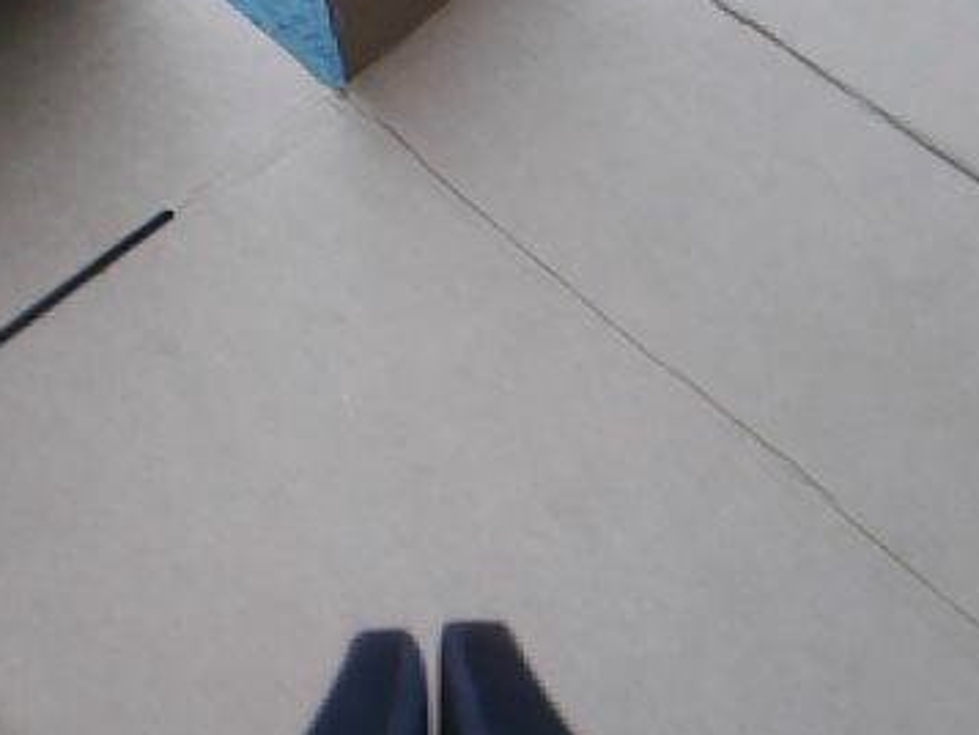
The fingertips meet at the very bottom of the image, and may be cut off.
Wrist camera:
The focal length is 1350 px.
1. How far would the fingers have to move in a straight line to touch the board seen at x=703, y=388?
Around 235 mm
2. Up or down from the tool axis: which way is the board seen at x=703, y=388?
Down
